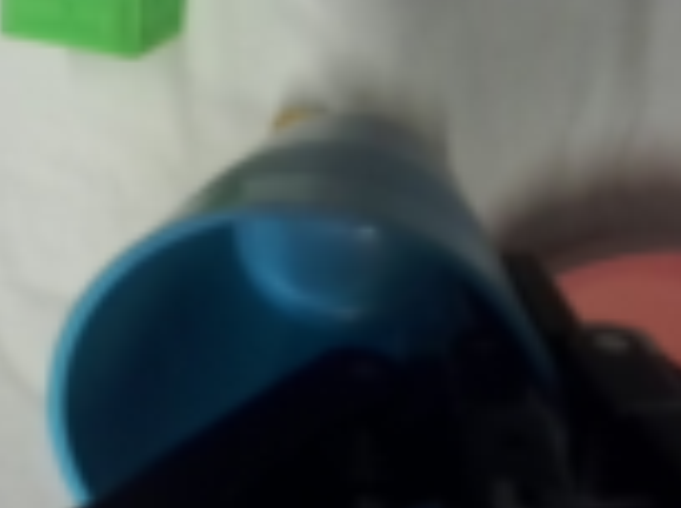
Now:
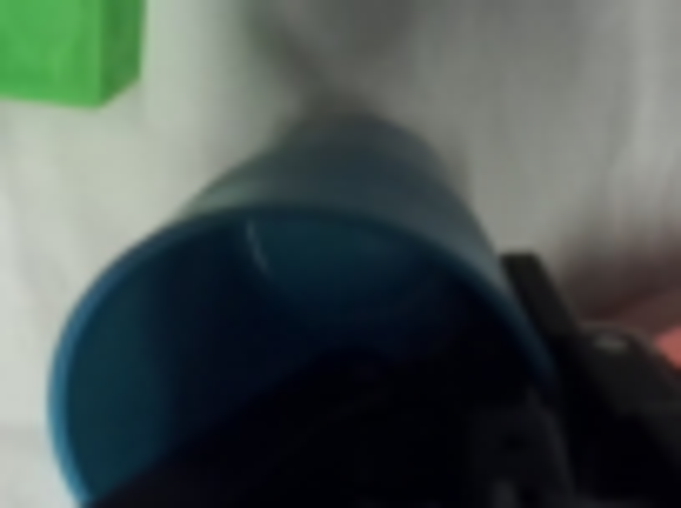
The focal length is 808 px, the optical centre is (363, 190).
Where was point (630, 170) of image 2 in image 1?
[588, 135]
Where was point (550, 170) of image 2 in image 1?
[518, 130]
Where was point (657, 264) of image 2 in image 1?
[608, 217]
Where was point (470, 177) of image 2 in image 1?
[449, 131]
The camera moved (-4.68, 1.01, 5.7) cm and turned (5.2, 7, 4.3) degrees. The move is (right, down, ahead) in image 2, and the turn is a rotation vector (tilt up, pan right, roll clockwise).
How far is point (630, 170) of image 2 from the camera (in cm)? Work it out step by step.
Match in image 1: (588, 135)
Lens distortion: small
With the camera's turn undone = (588, 135) rotated by (-5.2, -7, -4.3) degrees = (482, 196)
Disparity in x = 482 − 630 = -148 px
Pixels from centre = 482 − 363 = 119 px
Depth = (focal length × move right − pixels from centre × move ahead) / disparity = (808 × (-4.68) − 119 × 5.7) / (-148) = (-3781.44 − 678.3) / (-148) = -4459.74 / (-148) = 30.1 cm
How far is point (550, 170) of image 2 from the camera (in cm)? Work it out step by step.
Match in image 1: (518, 130)
Lens distortion: small
With the camera's turn undone = (518, 130) rotated by (-5.2, -7, -4.3) degrees = (415, 196)
Disparity in x = 415 − 550 = -135 px
Pixels from centre = 415 − 363 = 52 px
Depth = (focal length × move right − pixels from centre × move ahead) / disparity = (808 × (-4.68) − 52 × 5.7) / (-135) = (-3781.44 − 296.4) / (-135) = -4077.84 / (-135) = 30.2 cm
